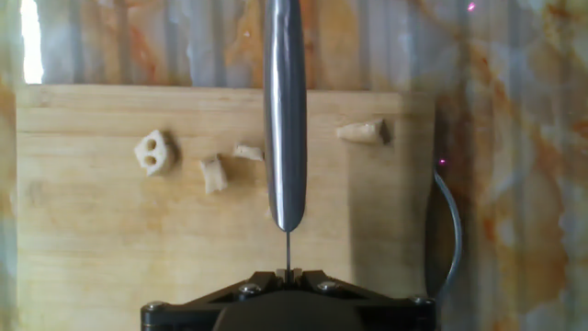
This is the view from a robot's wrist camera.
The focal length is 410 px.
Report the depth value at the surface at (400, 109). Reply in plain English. That's 32.6 centimeters.
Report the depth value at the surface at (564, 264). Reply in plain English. That's 34.3 centimeters.
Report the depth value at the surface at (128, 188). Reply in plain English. That's 33.6 centimeters.
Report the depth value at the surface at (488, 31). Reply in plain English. That's 33.7 centimeters.
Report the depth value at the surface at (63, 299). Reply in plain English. That's 34.1 centimeters.
